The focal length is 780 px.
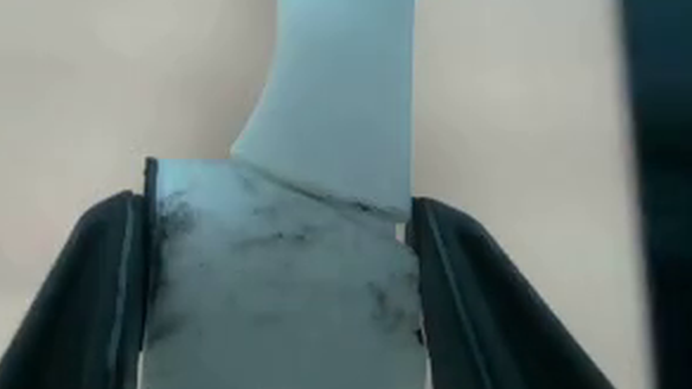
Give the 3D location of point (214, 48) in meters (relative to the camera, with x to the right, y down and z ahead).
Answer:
(-0.070, -0.076, 0.405)

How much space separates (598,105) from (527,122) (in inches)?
1.29

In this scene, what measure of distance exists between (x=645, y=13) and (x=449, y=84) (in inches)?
3.93

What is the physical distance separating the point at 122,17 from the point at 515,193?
230 mm

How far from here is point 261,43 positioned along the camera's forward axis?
0.403 meters

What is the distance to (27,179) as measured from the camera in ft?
1.214

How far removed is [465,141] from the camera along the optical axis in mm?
369

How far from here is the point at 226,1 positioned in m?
0.421

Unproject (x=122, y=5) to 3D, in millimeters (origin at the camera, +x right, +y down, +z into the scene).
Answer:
(-126, -106, 425)

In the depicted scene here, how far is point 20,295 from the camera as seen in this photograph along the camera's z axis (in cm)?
34.6

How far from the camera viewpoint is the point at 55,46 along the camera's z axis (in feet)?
1.353

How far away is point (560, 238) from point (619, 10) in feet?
0.424

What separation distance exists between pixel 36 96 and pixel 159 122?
0.244ft

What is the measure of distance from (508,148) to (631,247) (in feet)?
0.221

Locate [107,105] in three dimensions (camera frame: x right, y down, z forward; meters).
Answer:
(-0.125, -0.046, 0.390)

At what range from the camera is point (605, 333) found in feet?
1.056

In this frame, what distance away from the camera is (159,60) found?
40.3 cm

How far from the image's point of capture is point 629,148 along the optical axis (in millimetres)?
366
